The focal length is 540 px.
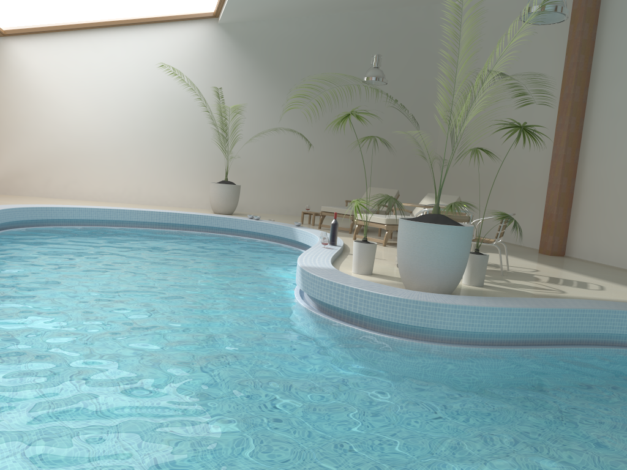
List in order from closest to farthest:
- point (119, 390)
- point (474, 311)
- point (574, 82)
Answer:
point (119, 390) < point (474, 311) < point (574, 82)

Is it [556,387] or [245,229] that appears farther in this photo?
[245,229]

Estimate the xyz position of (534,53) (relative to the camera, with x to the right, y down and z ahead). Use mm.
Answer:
(4231, -3470, 10380)

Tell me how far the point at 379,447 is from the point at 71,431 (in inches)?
53.6

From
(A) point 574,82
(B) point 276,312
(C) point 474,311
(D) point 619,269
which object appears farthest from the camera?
(A) point 574,82

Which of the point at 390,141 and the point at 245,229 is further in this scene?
the point at 390,141

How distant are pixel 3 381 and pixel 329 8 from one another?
441 inches

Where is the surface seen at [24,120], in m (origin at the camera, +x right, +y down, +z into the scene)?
(-5.99, -2.37, 11.26)

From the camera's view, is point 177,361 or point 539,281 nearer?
point 177,361

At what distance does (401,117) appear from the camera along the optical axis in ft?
44.2

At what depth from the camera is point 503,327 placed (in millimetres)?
4220

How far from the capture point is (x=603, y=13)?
28.9ft

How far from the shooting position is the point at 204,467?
217cm

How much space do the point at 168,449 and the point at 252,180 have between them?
419 inches

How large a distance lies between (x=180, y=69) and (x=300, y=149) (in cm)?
322

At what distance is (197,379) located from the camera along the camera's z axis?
3064mm

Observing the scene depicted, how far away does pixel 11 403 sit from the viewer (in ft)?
8.42

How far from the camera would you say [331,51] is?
12799mm

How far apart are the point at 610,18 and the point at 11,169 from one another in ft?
37.8

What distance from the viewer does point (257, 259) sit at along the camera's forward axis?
7522 mm

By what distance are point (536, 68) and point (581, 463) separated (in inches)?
369

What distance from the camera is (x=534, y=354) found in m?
4.19

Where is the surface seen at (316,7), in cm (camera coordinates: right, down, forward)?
(7, -498, 1189)
